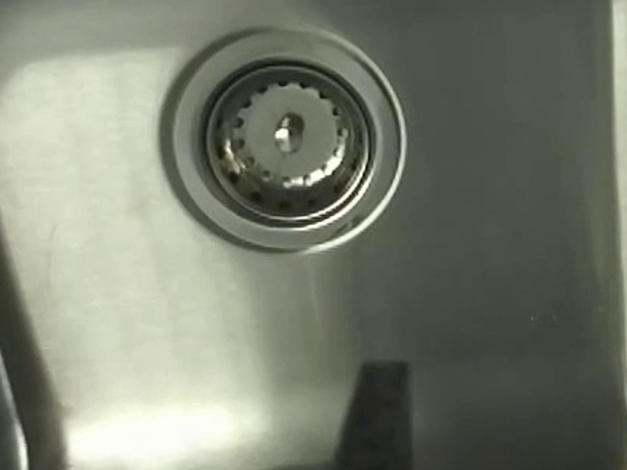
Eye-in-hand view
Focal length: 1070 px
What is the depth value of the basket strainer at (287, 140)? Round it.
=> 22 inches
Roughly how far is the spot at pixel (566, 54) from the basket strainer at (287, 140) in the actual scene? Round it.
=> 6 inches
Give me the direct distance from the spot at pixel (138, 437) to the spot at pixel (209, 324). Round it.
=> 3 inches
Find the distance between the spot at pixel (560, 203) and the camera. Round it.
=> 22 inches
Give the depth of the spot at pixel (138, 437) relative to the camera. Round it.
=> 24 inches
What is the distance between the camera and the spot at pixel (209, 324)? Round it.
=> 23 inches
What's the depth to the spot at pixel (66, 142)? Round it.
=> 22 inches
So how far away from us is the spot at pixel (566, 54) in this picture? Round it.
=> 21 inches
